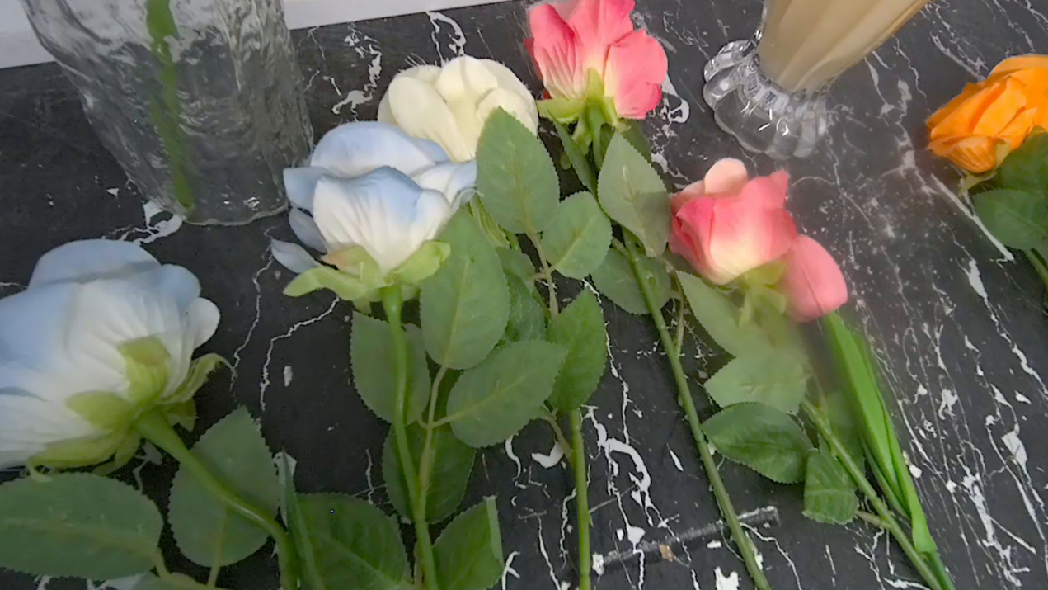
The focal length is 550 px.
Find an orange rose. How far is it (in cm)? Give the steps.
Location: (1029, 96)
Endpoints: (987, 77), (1022, 143)
Size in the image = √((1022 − 987)² + (143 − 77)²) = 75 px
Real size ≈ 5.1 cm
Depth = focal length × real size / size in the image = 550 × 5.1 / 75 = 37.4 cm
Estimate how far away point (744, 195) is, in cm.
27.0
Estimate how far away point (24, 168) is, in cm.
24.0
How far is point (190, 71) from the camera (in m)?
0.19
